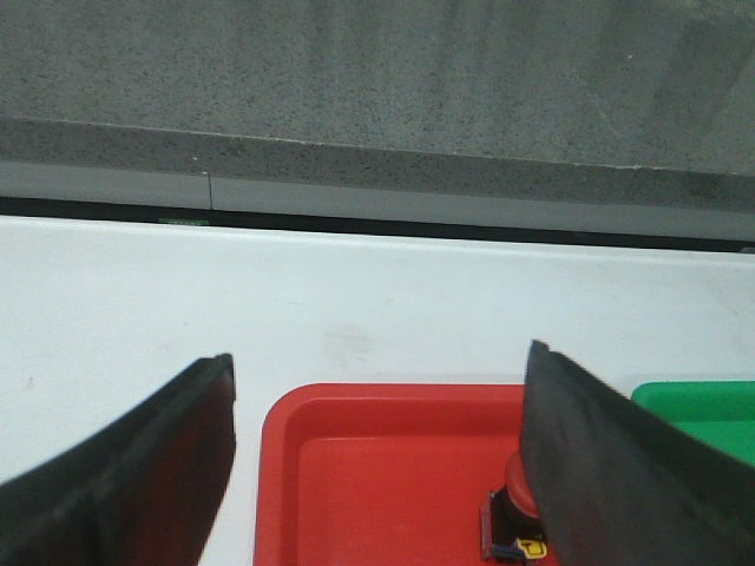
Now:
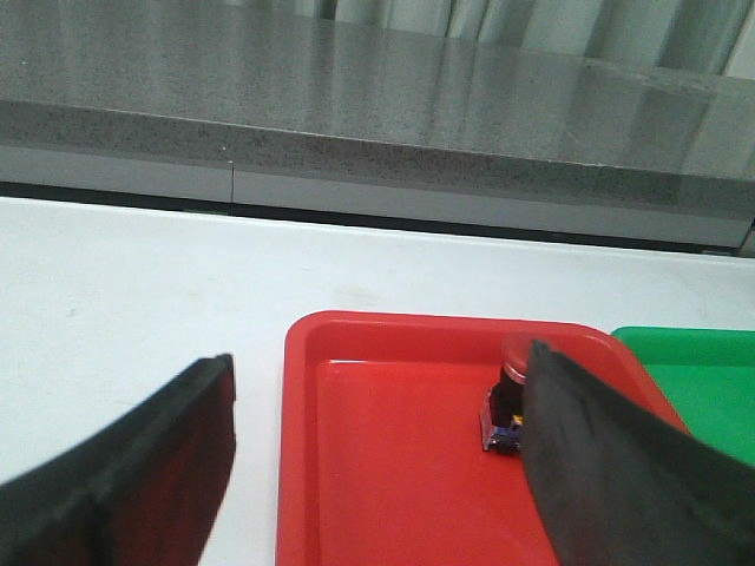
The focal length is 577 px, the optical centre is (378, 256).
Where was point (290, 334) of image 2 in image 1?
[270, 417]
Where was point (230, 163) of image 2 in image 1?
[204, 173]
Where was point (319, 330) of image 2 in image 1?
[302, 410]
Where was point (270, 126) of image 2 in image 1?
[248, 132]
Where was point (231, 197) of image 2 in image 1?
[211, 204]
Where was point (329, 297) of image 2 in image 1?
[318, 342]
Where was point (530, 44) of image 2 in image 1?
out of view
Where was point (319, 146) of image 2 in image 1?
[305, 154]
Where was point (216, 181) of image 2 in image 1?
[191, 188]
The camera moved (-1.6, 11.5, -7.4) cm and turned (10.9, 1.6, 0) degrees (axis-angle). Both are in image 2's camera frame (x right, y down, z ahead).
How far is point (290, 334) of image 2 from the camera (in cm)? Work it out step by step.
In image 1: (270, 417)
Lens distortion: small
Corrected for the turn = (270, 417) rotated by (-10.9, -1.6, 0) degrees = (244, 545)
Parallax in y = 545 - 334 = 211 px
Pixels from centre = 545 - 256 = 289 px
Depth = (focal length · move down - pixels from centre · move ahead) / parallax = (577 · 11.5 - 289 · (-7.4)) / 211 = (6635.5 - (-2138.6)) / 211 = 8774.1 / 211 = 41.6 cm
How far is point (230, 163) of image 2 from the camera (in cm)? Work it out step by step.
In image 1: (204, 173)
Lens distortion: small
Corrected for the turn = (204, 173) rotated by (-10.9, -1.6, 0) degrees = (188, 283)
Parallax in y = 283 - 163 = 120 px
Pixels from centre = 283 - 256 = 27 px
Depth = (focal length · move down - pixels from centre · move ahead) / parallax = (577 · 11.5 - 27 · (-7.4)) / 120 = (6635.5 - (-199.8)) / 120 = 6835.3 / 120 = 57.0 cm
